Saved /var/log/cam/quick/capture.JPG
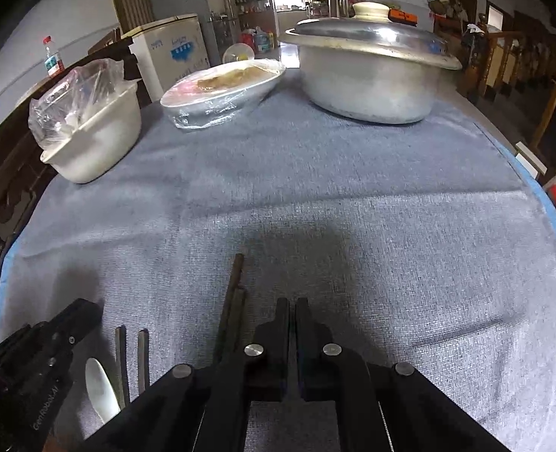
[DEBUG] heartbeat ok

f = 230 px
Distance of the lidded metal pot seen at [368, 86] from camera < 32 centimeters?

Yes.

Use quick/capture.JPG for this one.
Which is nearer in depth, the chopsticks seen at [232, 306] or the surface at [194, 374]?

The surface at [194, 374].

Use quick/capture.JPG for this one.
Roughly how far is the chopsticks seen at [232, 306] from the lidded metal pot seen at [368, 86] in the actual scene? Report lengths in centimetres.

22.5 centimeters.

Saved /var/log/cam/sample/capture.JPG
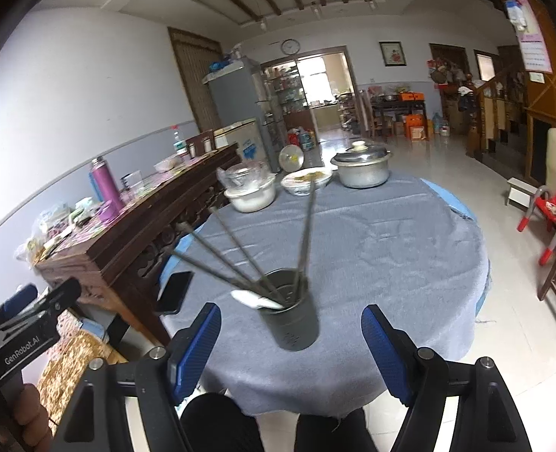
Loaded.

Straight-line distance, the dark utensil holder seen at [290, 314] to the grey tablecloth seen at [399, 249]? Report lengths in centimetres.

29.0 centimeters.

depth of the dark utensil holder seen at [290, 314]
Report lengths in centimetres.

26.1 centimeters.

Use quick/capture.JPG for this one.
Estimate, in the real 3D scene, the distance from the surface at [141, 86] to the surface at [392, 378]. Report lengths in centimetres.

89.7 centimeters.

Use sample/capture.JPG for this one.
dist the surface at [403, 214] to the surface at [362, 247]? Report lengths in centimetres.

17.2 centimeters.

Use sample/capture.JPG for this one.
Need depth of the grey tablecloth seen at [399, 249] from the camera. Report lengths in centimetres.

42.6 centimeters.

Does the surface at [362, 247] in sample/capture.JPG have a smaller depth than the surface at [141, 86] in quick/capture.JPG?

Yes.

